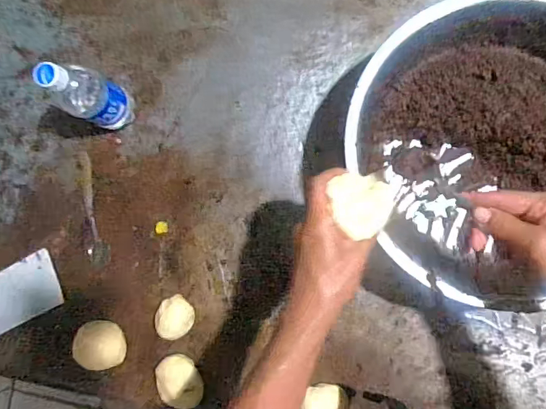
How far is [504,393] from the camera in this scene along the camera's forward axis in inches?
22.89

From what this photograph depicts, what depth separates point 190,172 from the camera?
655 millimetres

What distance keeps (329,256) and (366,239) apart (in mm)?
45

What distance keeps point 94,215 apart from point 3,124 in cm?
19.8

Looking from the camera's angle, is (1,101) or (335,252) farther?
(1,101)

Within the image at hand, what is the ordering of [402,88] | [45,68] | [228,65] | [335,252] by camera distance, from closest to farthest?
[335,252] → [45,68] → [402,88] → [228,65]

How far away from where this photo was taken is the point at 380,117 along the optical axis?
1.952 ft

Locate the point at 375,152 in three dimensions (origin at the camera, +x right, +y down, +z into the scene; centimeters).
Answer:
(14.2, -7.3, 61.7)

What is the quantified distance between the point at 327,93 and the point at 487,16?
223 mm

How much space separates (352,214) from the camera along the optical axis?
0.431 meters

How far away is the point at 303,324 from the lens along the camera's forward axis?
413mm

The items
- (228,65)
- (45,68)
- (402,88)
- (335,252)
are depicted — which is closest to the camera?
(335,252)

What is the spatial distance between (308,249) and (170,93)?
35.7 centimetres

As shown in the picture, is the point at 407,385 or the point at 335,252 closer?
the point at 335,252

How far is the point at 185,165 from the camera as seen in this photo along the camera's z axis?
2.153 feet

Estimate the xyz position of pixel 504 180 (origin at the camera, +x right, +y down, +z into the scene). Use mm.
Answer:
(309, -32, 584)

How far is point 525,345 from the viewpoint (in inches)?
22.81

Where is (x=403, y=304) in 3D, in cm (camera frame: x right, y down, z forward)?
(17.7, 13.6, 60.6)

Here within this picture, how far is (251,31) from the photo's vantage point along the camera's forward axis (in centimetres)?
64.5

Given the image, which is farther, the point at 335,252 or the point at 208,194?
the point at 208,194

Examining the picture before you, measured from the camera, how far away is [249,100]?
0.640 m

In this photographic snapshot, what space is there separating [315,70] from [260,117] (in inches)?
4.13

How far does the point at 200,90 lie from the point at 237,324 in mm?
334
